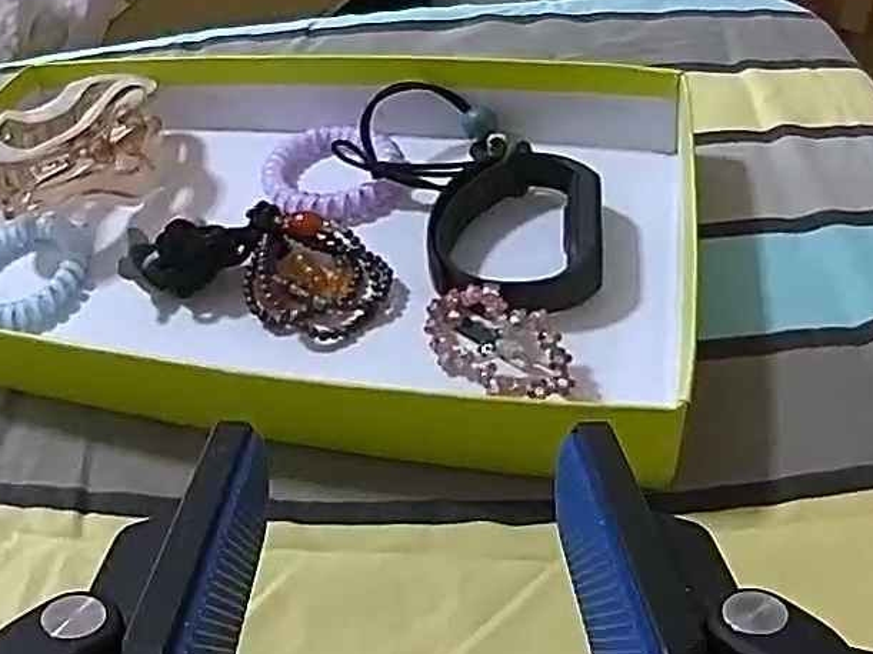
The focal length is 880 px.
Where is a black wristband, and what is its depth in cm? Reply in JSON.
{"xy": [486, 180], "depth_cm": 28.4}
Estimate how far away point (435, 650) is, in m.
0.181
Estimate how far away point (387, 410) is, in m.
0.206
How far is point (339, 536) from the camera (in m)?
0.207
